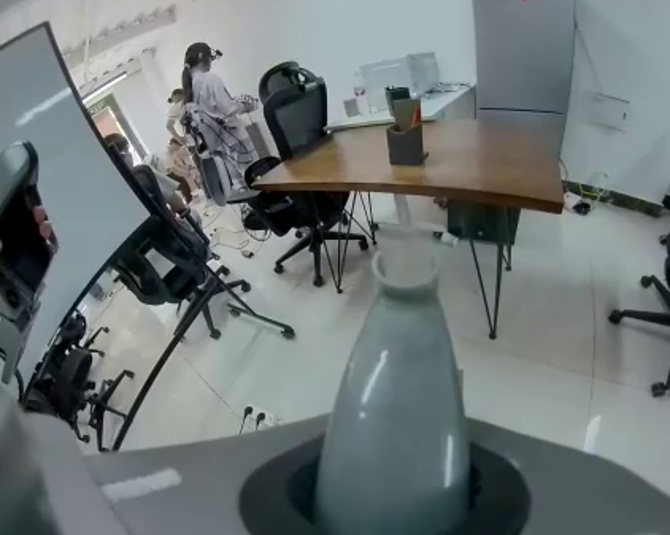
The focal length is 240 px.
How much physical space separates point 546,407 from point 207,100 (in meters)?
2.831

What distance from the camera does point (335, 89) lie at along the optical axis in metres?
2.109

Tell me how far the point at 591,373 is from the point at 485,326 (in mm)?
533

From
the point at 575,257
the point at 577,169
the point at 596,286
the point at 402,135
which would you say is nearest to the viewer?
the point at 402,135

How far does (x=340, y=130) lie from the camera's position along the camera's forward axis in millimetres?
1149

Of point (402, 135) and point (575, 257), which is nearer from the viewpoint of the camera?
point (402, 135)

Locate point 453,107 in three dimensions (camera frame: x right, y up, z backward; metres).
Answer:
(0.579, 0.875, -1.044)

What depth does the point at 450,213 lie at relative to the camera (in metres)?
1.334

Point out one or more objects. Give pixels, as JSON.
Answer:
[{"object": "rounded grey handle", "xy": [389, 404]}]

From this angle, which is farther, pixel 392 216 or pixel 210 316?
pixel 392 216

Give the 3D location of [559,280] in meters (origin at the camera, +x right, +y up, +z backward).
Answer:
(1.168, -0.049, -0.907)

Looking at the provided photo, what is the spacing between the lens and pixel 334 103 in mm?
2232

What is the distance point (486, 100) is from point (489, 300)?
1150 millimetres

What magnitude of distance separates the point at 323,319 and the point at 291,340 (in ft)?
0.674

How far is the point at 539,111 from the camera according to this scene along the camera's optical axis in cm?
92.2

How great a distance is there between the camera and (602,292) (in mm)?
747

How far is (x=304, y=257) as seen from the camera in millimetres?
1753

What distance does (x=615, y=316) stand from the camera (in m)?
0.617
